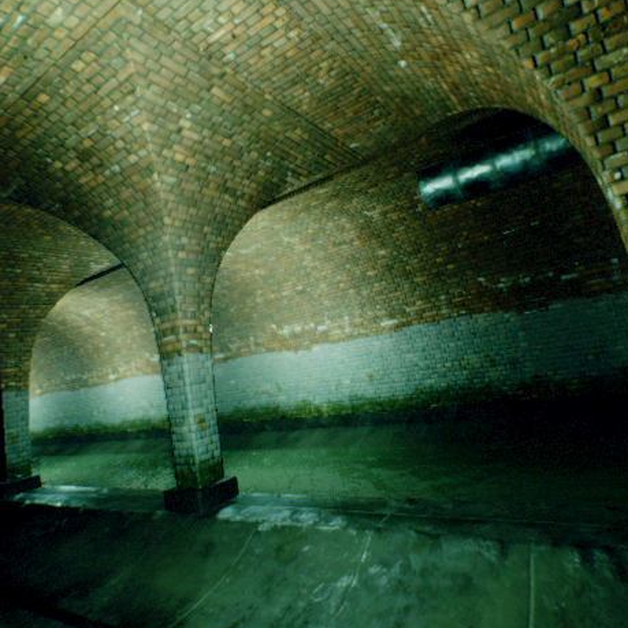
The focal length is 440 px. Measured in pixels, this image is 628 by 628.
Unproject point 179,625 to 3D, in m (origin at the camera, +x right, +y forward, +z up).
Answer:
(-1.04, 3.50, -2.40)

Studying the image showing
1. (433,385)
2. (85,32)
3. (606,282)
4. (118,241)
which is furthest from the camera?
(433,385)

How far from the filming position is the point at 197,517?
4.96 m

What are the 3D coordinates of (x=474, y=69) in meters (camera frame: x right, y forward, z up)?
(1.42, 3.79, 2.17)

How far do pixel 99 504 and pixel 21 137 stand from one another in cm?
486

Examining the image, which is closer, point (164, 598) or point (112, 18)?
point (112, 18)

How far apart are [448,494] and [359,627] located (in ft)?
9.04

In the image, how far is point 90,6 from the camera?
3.04 meters

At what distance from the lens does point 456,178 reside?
234 inches

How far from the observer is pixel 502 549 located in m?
3.23

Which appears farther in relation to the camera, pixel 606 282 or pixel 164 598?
pixel 606 282

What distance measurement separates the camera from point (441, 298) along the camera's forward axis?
28.4 ft

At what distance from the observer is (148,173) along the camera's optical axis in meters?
4.68

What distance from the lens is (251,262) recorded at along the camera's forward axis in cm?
1013

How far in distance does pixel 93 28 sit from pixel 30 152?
2008mm

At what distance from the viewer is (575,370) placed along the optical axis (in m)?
7.51

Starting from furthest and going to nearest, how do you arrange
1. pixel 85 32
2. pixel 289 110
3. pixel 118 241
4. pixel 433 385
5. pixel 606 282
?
pixel 433 385, pixel 606 282, pixel 118 241, pixel 289 110, pixel 85 32

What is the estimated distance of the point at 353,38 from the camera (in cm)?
388

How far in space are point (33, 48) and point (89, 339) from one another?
12910mm

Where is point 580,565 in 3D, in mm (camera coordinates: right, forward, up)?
(1708, 2928, -1604)

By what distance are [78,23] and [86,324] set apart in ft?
41.4

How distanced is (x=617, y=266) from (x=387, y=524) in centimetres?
594

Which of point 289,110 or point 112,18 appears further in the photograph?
point 289,110
